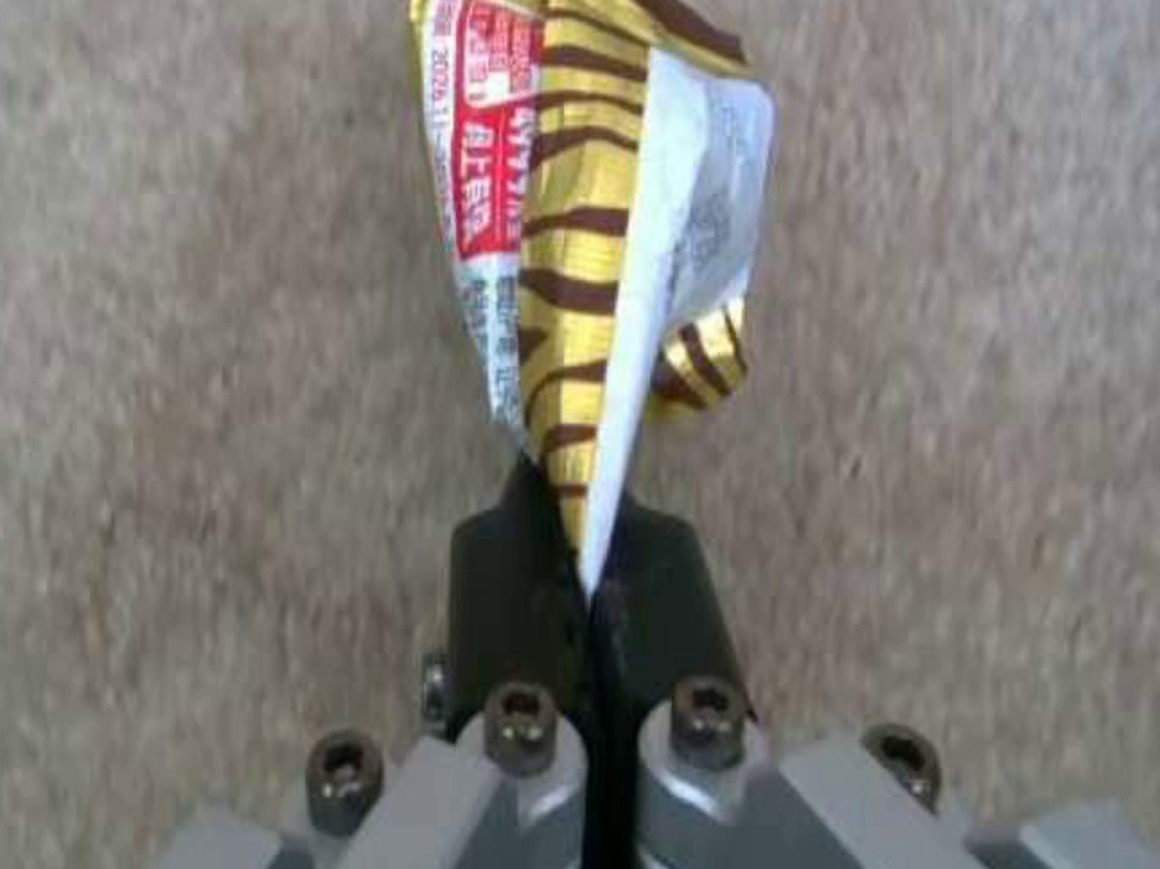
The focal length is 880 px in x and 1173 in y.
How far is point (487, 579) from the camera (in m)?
0.11
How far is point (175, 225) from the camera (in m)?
0.14
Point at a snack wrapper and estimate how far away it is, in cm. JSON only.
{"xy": [595, 121], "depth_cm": 11.4}
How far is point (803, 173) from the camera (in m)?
0.16
